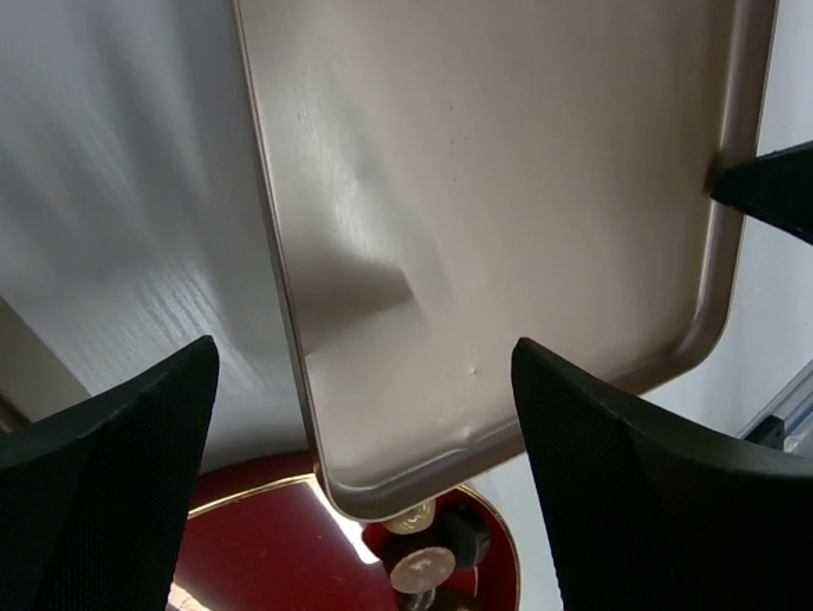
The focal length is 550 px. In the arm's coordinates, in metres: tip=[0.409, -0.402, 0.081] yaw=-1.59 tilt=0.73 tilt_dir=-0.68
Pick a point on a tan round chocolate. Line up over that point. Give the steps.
Tan round chocolate: pixel (428, 565)
Going straight down, the gripper lands at: (329, 320)
Error right in the image ≈ 0.060 m
Error up in the image ≈ -0.151 m
Image right, in the arm's axes = (cos(yaw), sin(yaw)) = (cos(-1.59), sin(-1.59)) = (-0.019, -1.000)
Image up, in the arm's axes = (-sin(yaw), cos(yaw)) = (1.000, -0.019)
Move = error right × image right + error up × image up = 0.060 × (-0.019, -1.000) + (-0.151) × (1.000, -0.019) = (-0.152, -0.057) m
New position = tip + move = (0.409, -0.402) + (-0.152, -0.057) = (0.257, -0.459) m
Distance to move = √((-0.152)² + (-0.057)²) = 0.162 m
Lined up to begin with (within 0.02 m)? 0.162 ≥ 0.02, so no
